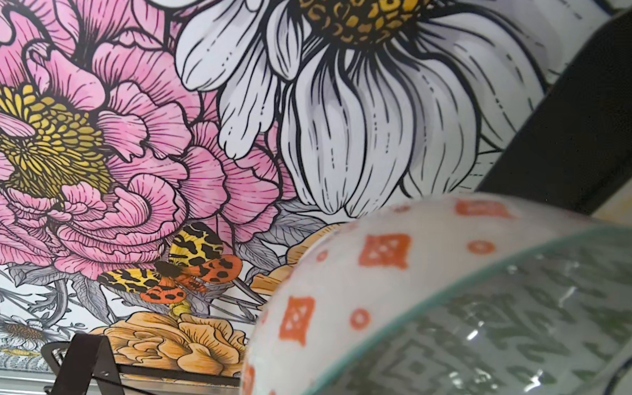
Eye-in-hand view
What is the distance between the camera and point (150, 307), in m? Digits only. 0.372
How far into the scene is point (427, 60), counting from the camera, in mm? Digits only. 205
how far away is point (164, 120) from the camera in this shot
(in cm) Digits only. 21.1
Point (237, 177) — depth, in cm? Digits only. 24.9
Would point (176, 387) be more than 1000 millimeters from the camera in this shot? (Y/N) N
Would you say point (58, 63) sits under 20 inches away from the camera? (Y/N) Y
